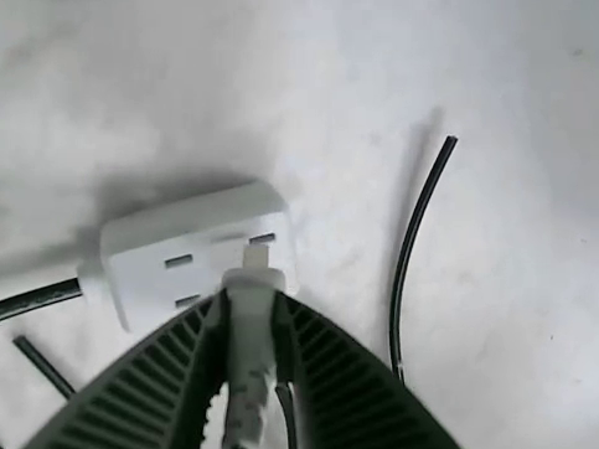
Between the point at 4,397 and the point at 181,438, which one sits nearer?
the point at 181,438

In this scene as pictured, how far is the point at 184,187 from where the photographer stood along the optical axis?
16.2cm

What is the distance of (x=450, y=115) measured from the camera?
0.573ft

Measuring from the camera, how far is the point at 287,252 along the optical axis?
16.7 centimetres

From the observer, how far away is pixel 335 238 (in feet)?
0.60

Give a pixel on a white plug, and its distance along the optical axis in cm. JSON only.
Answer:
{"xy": [249, 345], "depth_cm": 11.9}

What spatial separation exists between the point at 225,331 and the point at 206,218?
48 mm

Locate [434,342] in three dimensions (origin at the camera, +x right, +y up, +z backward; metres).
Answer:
(0.050, -0.044, -0.216)

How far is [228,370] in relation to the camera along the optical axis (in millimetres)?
117

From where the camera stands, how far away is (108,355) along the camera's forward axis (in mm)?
174

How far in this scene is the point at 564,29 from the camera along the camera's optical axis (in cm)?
17.5

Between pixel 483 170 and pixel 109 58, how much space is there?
0.395ft

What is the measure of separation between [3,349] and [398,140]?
0.440 feet

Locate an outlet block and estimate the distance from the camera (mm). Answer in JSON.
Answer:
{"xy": [196, 251], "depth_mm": 158}

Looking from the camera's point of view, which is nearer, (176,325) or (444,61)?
(176,325)

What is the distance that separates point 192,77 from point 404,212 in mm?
81

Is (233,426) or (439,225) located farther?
(439,225)

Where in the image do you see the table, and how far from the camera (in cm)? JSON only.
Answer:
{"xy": [497, 34], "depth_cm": 16.8}

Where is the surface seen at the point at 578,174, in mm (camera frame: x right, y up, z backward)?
(95, 17, -199)

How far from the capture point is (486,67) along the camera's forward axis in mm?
172
